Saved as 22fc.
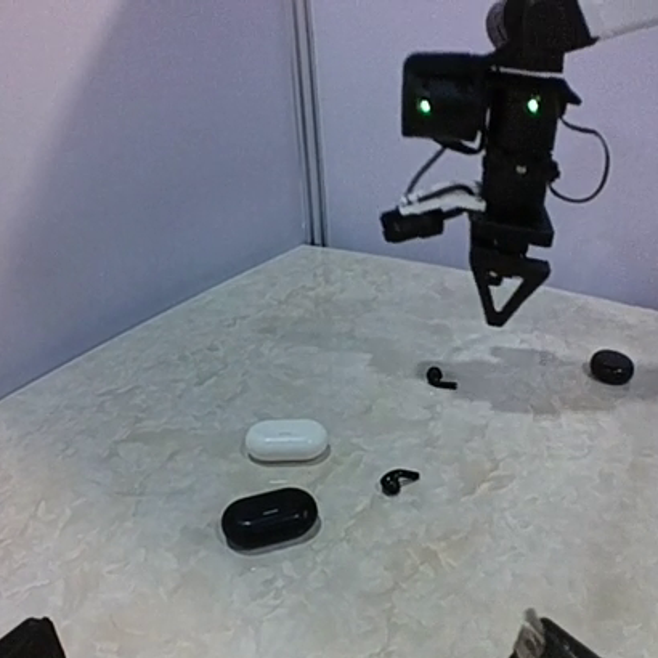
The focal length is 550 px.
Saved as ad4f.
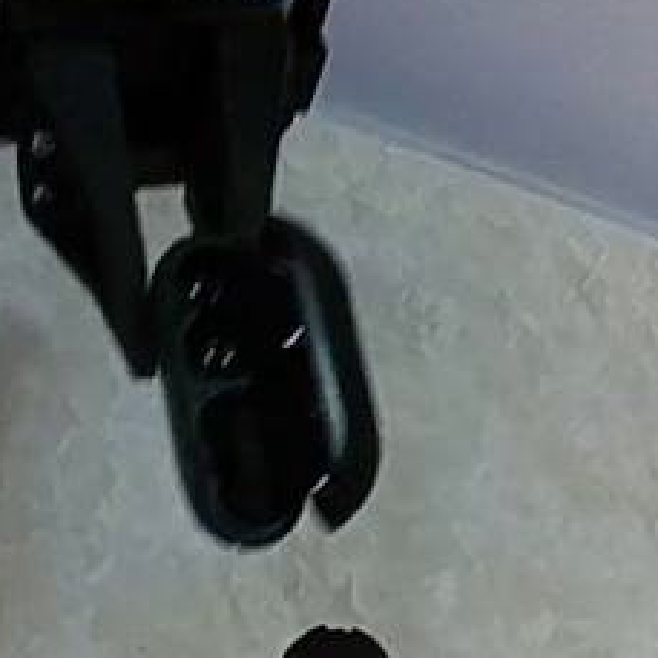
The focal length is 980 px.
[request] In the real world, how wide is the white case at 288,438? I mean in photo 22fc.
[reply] 0.037 metres
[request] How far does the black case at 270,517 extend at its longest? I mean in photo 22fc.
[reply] 0.066 metres
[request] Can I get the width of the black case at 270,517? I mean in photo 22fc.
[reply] 0.039 metres
